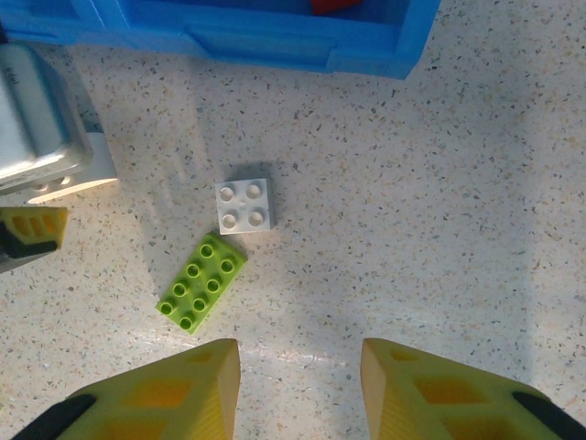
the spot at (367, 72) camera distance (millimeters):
191
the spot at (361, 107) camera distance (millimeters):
221
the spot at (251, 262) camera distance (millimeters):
238
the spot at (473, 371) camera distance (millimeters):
71
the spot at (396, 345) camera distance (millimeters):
86
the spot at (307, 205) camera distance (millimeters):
231
